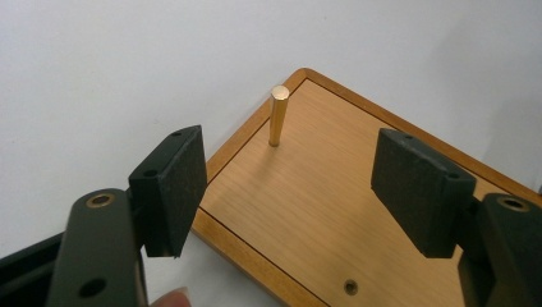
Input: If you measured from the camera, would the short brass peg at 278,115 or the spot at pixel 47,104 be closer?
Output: the short brass peg at 278,115
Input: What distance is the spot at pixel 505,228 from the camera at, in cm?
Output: roughly 5.9 cm
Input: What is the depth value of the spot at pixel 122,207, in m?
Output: roughly 0.068 m
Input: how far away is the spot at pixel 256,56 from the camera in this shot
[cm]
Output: roughly 21.0 cm
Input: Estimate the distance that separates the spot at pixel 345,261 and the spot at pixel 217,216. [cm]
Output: roughly 6.9 cm
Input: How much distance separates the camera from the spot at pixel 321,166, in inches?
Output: roughly 6.6 in
